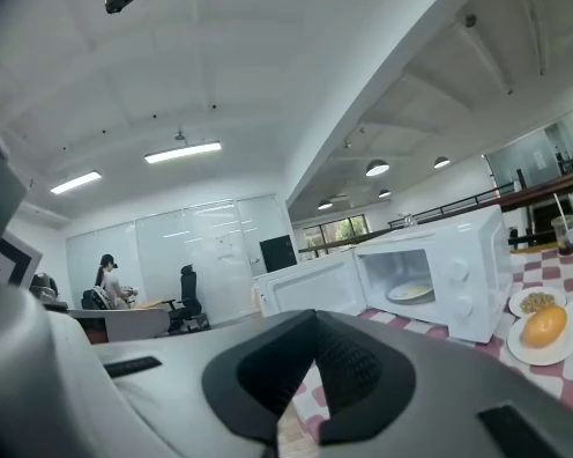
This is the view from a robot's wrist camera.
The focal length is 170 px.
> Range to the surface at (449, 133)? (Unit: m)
2.987 m
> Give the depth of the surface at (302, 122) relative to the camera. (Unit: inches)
87.3 in
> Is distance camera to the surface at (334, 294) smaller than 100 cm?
yep
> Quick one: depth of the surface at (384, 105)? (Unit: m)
2.582 m
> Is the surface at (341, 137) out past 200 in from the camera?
nope
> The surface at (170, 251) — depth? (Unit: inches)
125.1 in
